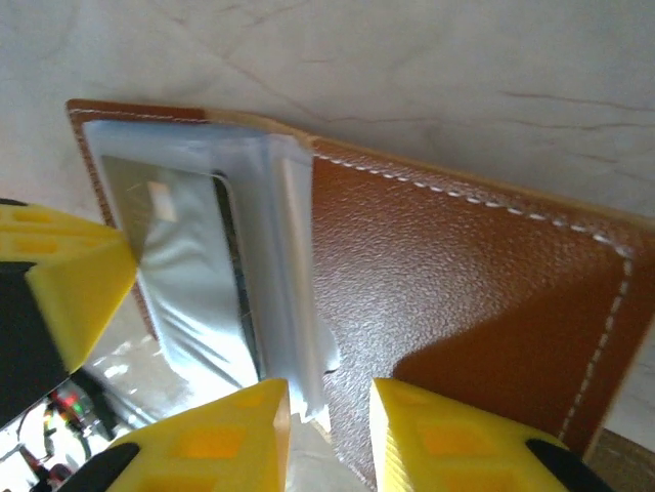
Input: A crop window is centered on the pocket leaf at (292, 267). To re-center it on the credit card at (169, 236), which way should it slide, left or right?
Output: left
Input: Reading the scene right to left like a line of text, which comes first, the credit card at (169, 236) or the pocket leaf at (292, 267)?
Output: the pocket leaf
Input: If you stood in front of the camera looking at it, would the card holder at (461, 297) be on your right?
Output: no
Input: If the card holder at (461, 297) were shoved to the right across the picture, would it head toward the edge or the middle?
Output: the edge
